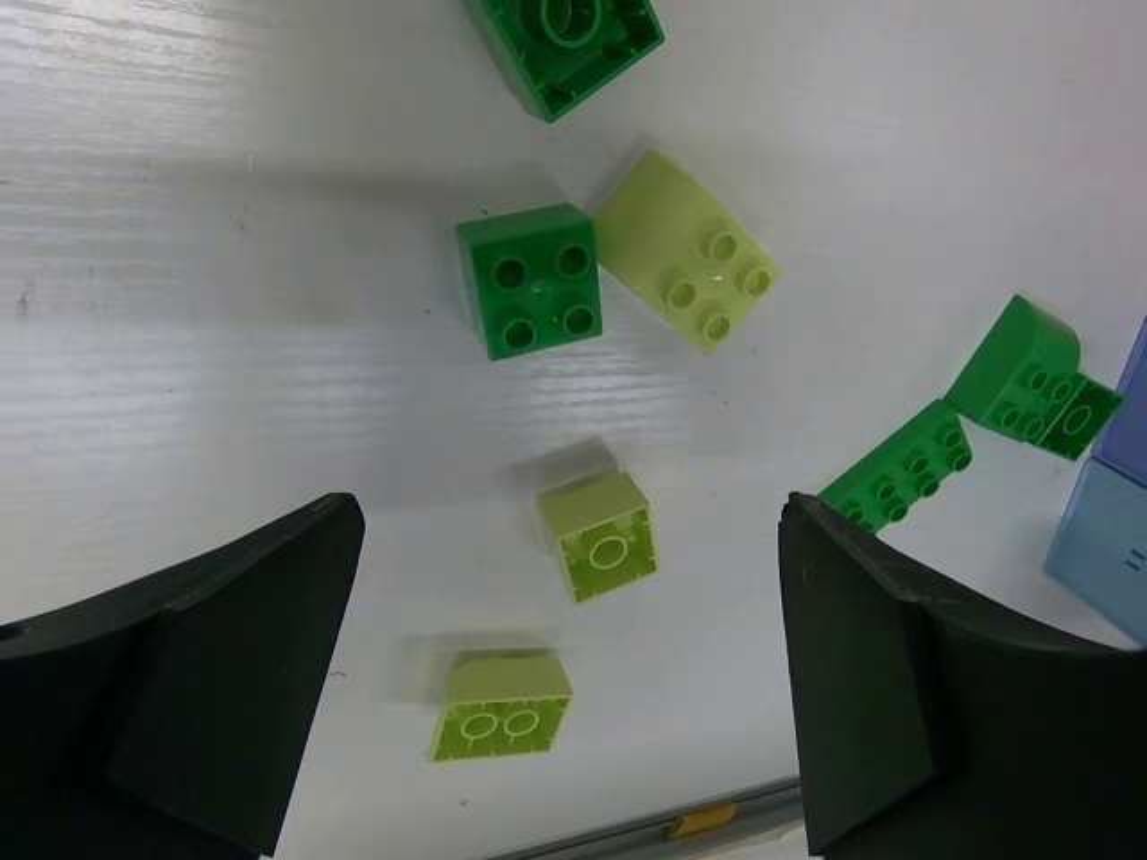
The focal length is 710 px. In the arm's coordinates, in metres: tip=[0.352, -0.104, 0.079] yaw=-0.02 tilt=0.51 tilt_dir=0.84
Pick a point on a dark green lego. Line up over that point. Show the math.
Dark green lego: at (527, 260)
Spot straight below the gripper: (473, 388)
Offset right in the picture ~ 0.011 m
Offset up in the picture ~ 0.042 m
Picture right, in the arm's axes = (cos(yaw), sin(yaw)) = (cos(-0.02), sin(-0.02)) = (1.000, -0.020)
Picture up, in the arm's axes = (-sin(yaw), cos(yaw)) = (0.020, 1.000)
Move = offset right * picture right + offset up * picture up = 0.011 * (1.000, -0.020) + 0.042 * (0.020, 1.000) = (0.012, 0.042) m
New position = tip + move = (0.352, -0.104) + (0.012, 0.042) = (0.364, -0.062) m
Length of the move = sqrt(0.012**2 + 0.042**2) = 0.044 m
Lined up before moving (within 0.02 m)? 0.044 >= 0.02, so no
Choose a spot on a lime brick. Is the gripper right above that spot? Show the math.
Lime brick: at (671, 242)
Spot straight below the gripper: (473, 388)
Offset right in the picture ~ 0.050 m
Offset up in the picture ~ 0.043 m
Picture right, in the arm's axes = (cos(yaw), sin(yaw)) = (cos(-0.02), sin(-0.02)) = (1.000, -0.020)
Picture up, in the arm's axes = (-sin(yaw), cos(yaw)) = (0.020, 1.000)
Move = offset right * picture right + offset up * picture up = 0.050 * (1.000, -0.020) + 0.043 * (0.020, 1.000) = (0.051, 0.042) m
New position = tip + move = (0.352, -0.104) + (0.051, 0.042) = (0.403, -0.062) m
Length of the move = sqrt(0.051**2 + 0.042**2) = 0.066 m
Lined up (within 0.02 m)? 0.066 >= 0.02, so no
